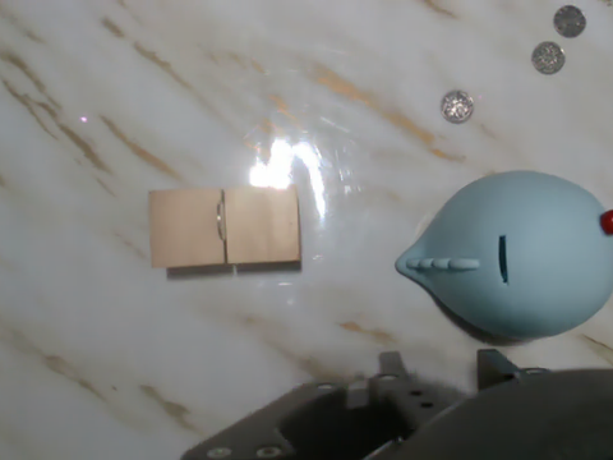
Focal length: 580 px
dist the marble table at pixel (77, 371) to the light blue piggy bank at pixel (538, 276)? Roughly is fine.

12 inches

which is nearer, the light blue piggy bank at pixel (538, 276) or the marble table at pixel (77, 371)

the light blue piggy bank

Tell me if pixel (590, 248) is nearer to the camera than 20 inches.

yes

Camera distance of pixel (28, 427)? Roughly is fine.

16 inches

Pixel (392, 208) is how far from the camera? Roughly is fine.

17 inches

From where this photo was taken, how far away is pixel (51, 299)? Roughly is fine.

17 inches

